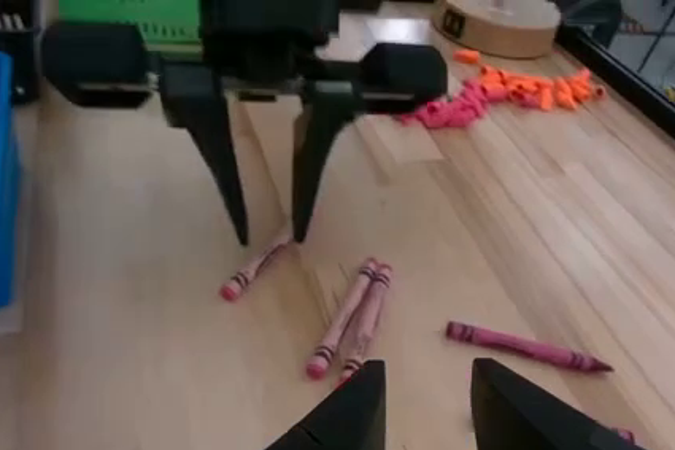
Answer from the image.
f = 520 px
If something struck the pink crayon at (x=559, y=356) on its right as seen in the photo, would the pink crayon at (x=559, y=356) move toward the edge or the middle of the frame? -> the middle
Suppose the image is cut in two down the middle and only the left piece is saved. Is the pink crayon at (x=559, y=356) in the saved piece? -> no
